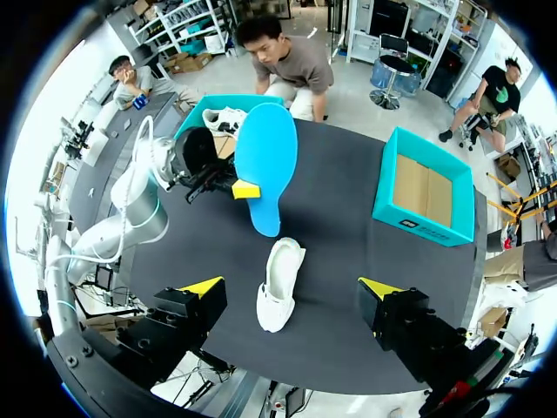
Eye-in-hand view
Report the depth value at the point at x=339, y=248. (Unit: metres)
around 0.549 metres
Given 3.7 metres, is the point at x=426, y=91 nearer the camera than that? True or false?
true
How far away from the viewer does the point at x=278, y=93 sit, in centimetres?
around 98.1 centimetres
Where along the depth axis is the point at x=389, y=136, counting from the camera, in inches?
around 60.3 inches
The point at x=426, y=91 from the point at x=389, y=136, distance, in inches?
around 59.0 inches
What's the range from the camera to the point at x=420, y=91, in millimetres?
around 1703 millimetres
